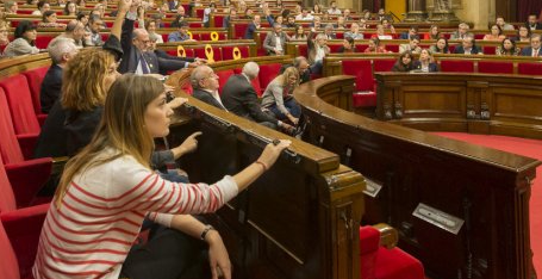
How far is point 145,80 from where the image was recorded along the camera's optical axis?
1.51m

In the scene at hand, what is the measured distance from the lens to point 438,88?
6.44 m

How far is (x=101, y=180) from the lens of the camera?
53.7 inches

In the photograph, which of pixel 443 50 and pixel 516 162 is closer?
pixel 516 162

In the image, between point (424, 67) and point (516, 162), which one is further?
point (424, 67)

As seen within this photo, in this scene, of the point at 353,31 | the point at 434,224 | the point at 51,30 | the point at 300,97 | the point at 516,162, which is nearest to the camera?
the point at 516,162

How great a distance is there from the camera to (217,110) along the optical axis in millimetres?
2457

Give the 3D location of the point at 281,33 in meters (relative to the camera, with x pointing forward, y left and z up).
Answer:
(8.00, -0.16, 1.60)

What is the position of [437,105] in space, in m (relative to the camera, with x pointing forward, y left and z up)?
(6.49, -2.06, 0.42)

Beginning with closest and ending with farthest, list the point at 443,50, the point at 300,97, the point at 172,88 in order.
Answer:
1. the point at 172,88
2. the point at 300,97
3. the point at 443,50

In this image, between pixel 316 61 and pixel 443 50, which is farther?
pixel 443 50

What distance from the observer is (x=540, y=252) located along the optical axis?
3.01 metres

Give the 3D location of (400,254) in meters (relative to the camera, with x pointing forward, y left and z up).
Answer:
(2.06, -0.50, -0.44)

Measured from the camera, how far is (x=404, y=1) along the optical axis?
622 inches

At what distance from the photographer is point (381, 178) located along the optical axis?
2.90 meters

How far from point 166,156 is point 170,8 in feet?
37.8

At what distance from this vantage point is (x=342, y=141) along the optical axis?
319cm

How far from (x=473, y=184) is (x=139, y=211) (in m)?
1.48

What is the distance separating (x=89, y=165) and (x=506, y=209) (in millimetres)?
1591

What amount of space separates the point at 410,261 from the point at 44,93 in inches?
96.5

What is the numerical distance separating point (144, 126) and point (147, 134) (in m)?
0.02

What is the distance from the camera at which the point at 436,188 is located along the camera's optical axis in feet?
8.21

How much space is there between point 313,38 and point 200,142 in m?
4.48
